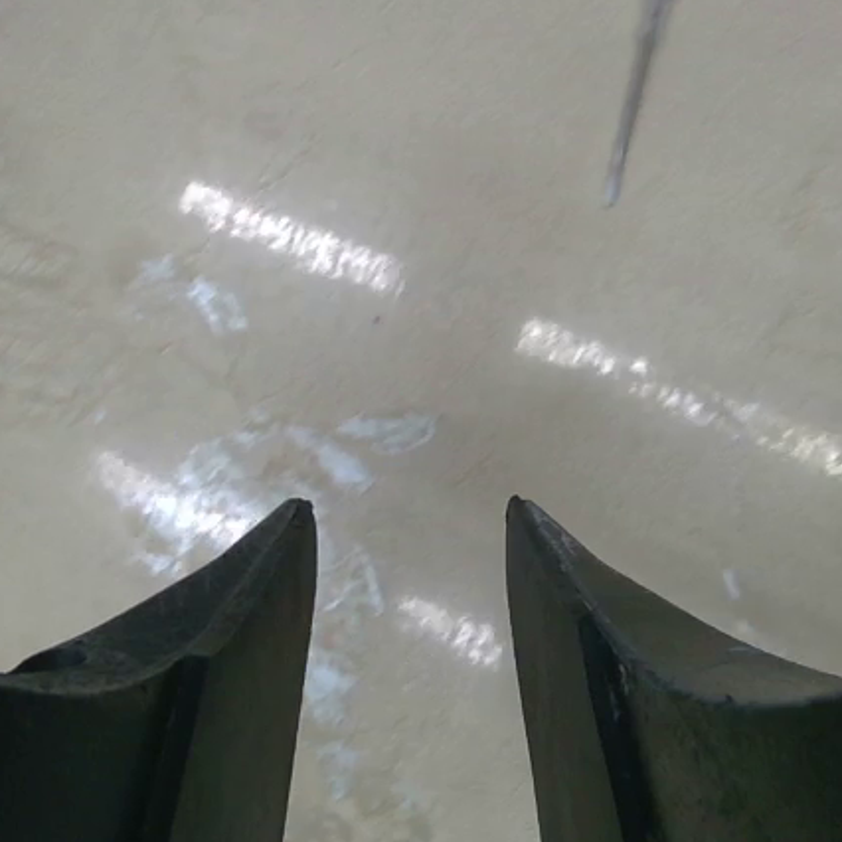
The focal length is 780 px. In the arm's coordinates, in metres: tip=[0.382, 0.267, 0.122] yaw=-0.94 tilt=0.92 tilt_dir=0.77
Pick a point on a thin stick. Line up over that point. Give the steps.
Thin stick: at (645, 60)
Going straight down, the gripper lands at: (471, 488)
Offset right in the image ≈ 0.056 m
Offset up in the image ≈ 0.135 m
Image right, in the arm's axes = (cos(yaw), sin(yaw)) = (cos(-0.94), sin(-0.94)) = (0.590, -0.808)
Image up, in the arm's axes = (-sin(yaw), cos(yaw)) = (0.808, 0.590)
Move = offset right × image right + offset up × image up = 0.056 × (0.590, -0.808) + 0.135 × (0.808, 0.590) = (0.142, 0.034) m
Target = tip + move = (0.382, 0.267) + (0.142, 0.034) = (0.524, 0.301) m
Distance to move = √(0.142² + 0.034²) = 0.146 m
Already lined up (within 0.02 m)? 0.146 ≥ 0.02, so no
